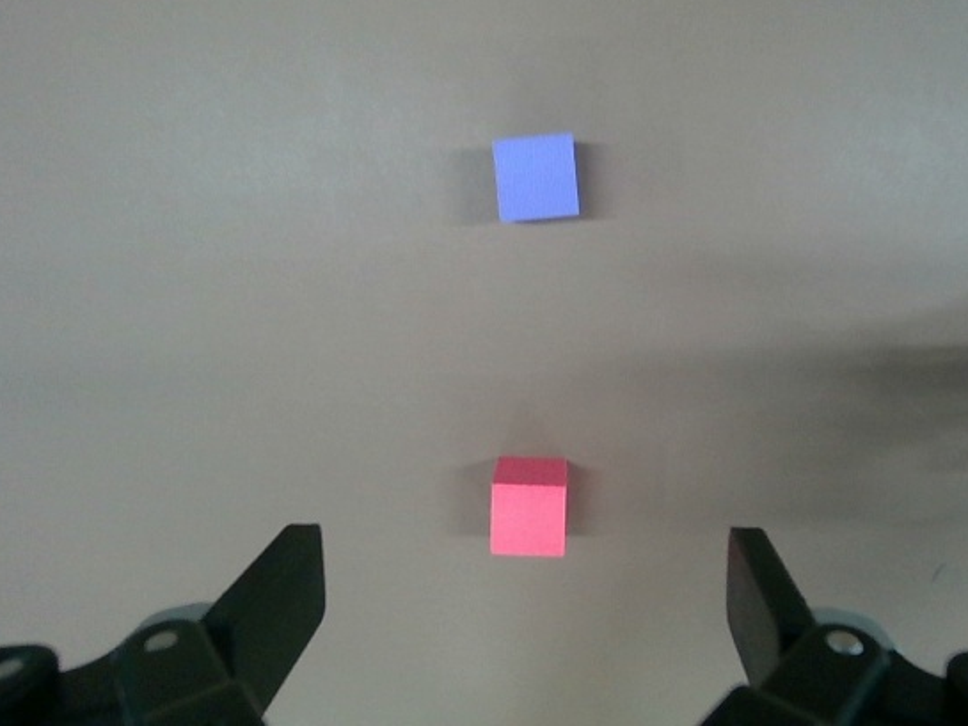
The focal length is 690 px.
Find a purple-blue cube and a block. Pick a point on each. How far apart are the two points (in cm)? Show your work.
Purple-blue cube: pixel (537, 185), depth ≈ 51.4 cm
Block: pixel (530, 485), depth ≈ 55.4 cm
Gap across the image ≈ 23.5 cm
Depth gap = 55.4 - 51.4 = 4.0 cm
Straight-line distance = √(gap across the image² + depth gap²) = √(23.5² + 4.0²) = 23.8 cm
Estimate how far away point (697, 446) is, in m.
0.610
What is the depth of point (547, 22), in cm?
55.2
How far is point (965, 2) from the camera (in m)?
0.552
